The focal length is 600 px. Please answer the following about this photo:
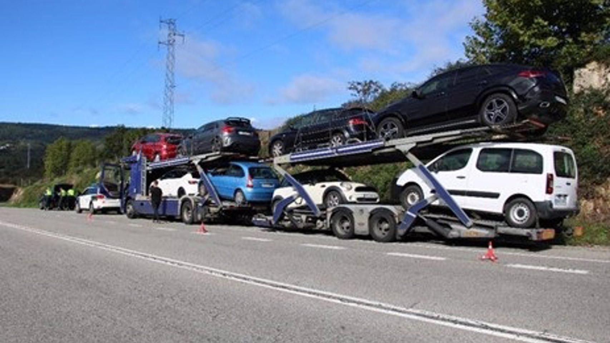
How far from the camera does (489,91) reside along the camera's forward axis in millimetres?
12562

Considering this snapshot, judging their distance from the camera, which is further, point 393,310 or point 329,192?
point 329,192

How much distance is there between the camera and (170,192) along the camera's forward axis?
23688mm

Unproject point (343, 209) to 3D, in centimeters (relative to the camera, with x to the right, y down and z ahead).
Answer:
(96, 96, 1500)

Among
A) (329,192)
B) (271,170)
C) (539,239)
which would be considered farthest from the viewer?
(271,170)

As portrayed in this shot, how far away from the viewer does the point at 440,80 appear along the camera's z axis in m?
13.7

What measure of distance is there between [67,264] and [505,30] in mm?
19181

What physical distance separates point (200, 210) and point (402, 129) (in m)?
9.29

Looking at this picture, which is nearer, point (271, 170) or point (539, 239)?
point (539, 239)

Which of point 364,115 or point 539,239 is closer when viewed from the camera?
point 539,239

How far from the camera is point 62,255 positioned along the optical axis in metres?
12.2

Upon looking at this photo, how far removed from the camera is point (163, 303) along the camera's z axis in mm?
7191

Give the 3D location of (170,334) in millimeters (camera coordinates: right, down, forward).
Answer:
(-1290, 1563, 5711)

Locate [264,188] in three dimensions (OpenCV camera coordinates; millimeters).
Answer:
(-1310, 565, 19469)

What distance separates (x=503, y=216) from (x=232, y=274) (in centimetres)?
588

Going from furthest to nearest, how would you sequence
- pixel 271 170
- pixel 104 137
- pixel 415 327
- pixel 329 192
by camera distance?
pixel 104 137 > pixel 271 170 > pixel 329 192 > pixel 415 327

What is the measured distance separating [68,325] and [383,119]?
1045cm

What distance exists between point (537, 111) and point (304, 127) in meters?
7.93

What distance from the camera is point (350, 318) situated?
6.29m

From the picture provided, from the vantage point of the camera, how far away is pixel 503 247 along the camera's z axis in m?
12.9

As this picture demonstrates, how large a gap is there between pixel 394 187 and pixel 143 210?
14.1 meters

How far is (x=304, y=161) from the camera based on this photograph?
16891 millimetres

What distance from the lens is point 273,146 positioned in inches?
761
